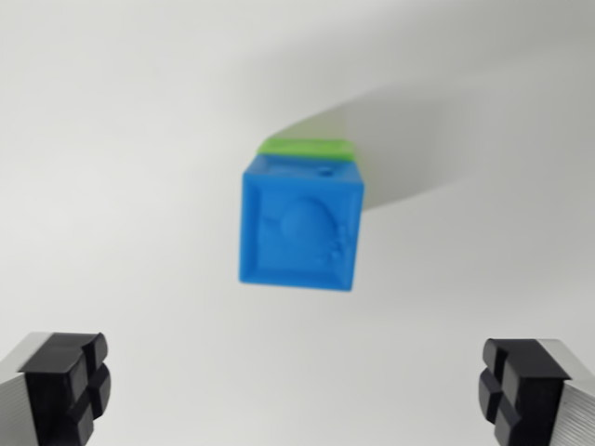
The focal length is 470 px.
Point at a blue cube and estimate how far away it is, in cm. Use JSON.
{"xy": [302, 202], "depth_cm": 21.2}
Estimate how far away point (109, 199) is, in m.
0.319
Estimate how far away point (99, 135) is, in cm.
30.6
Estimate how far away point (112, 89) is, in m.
0.298
